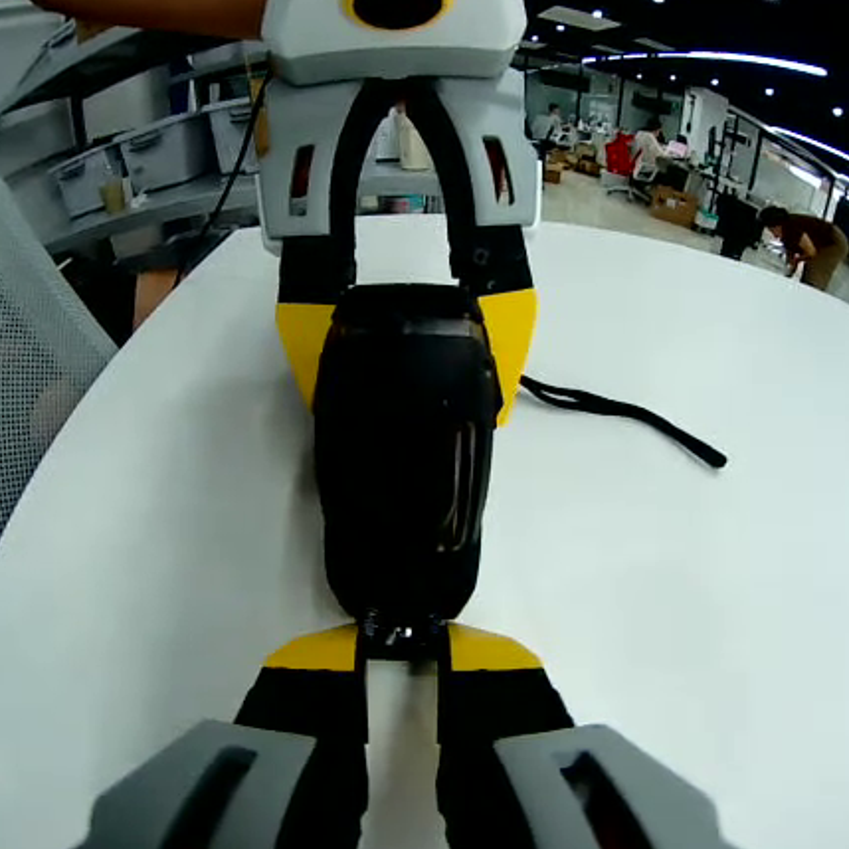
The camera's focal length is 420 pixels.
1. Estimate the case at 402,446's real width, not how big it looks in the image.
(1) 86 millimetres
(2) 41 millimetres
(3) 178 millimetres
(2) 41 millimetres
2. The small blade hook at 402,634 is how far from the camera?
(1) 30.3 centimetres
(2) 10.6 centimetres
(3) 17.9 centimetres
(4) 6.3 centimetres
(2) 10.6 centimetres
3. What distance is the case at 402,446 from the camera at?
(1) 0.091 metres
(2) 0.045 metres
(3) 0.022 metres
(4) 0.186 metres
(1) 0.091 metres
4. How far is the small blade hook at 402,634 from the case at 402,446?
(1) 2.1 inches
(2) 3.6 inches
(1) 2.1 inches
